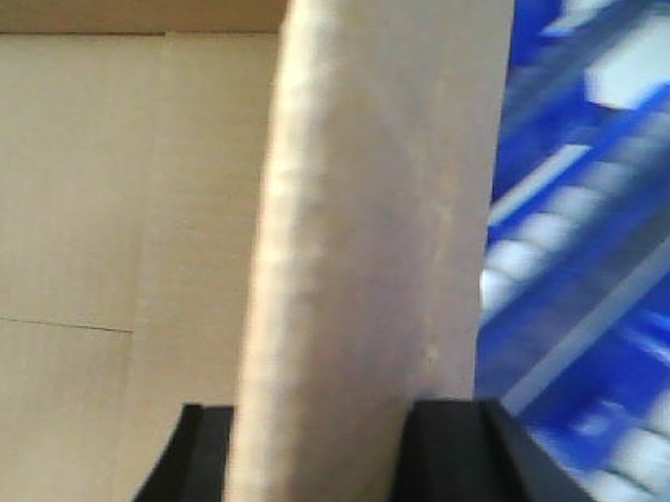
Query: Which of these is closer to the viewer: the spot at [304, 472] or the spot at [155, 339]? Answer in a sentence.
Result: The nearer to the camera, of the spot at [304, 472] and the spot at [155, 339], is the spot at [304, 472].
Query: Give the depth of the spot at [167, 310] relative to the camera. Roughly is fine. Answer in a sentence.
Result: The z-distance from the camera to the spot at [167, 310] is 33cm.
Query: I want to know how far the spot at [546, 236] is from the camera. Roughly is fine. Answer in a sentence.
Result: The range from the camera to the spot at [546, 236] is 58cm.
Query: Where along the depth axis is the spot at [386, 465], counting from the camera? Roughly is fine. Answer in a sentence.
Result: The distance from the camera to the spot at [386, 465] is 10cm.
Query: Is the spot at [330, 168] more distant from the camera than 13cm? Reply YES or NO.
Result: NO
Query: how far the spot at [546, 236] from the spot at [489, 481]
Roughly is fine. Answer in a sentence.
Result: The Euclidean distance from the spot at [546, 236] to the spot at [489, 481] measures 51cm.
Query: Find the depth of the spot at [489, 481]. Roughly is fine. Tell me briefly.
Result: From the lens, the spot at [489, 481] is about 9cm away.
